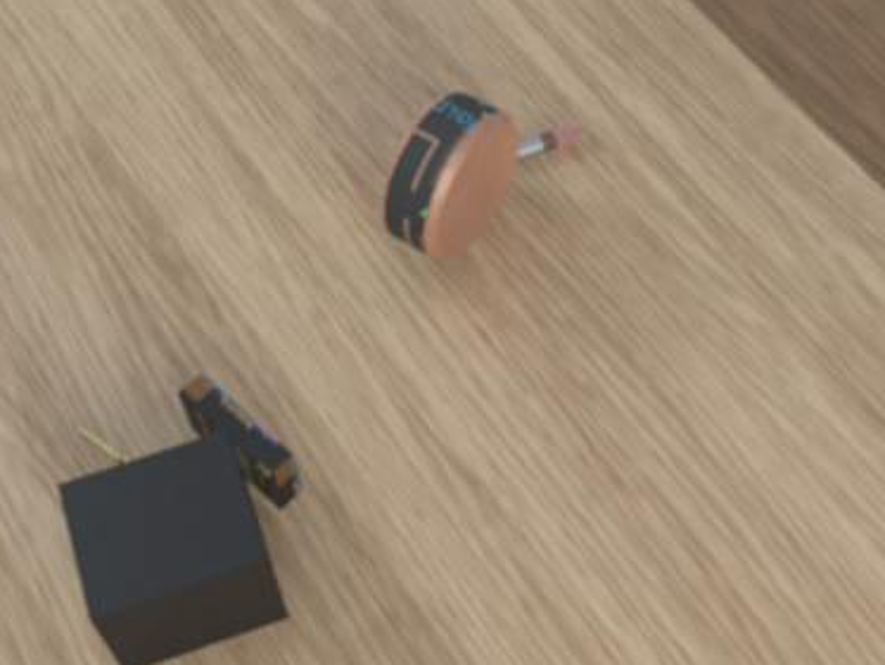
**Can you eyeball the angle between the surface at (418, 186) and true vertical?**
41 deg

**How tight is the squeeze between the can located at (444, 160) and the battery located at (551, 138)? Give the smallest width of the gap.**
2 cm

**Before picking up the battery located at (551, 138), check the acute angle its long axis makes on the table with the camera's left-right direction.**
22 deg

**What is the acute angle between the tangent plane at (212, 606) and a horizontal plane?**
90 deg

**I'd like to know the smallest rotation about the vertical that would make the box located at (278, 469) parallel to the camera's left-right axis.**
45 deg

